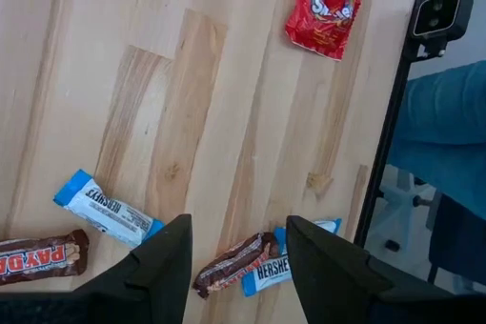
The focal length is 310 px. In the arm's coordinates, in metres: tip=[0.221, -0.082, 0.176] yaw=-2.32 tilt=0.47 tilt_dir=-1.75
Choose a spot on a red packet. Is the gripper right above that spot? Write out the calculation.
Red packet: at (318, 25)
Spot straight below the gripper: (144, 177)
Error right in the image ≈ 0.174 m
Error up in the image ≈ 0.147 m
Image right, in the arm's axes = (cos(yaw), sin(yaw)) = (cos(-2.32), sin(-2.32)) = (-0.681, -0.732)
Image up, in the arm's axes = (-sin(yaw), cos(yaw)) = (0.732, -0.681)
Move = error right × image right + error up × image up = 0.174 × (-0.681, -0.732) + 0.147 × (0.732, -0.681) = (-0.011, -0.227) m
New position = tip + move = (0.221, -0.082) + (-0.011, -0.227) = (0.210, -0.309) m
Distance to move = √((-0.011)² + (-0.227)²) = 0.227 m
Lined up (within 0.02 m)? 0.227 ≥ 0.02, so no
